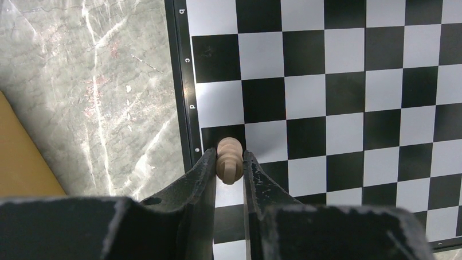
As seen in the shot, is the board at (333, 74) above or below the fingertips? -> above
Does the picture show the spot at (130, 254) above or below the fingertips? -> below
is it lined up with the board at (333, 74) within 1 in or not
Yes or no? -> no
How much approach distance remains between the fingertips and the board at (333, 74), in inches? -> 2.6 in
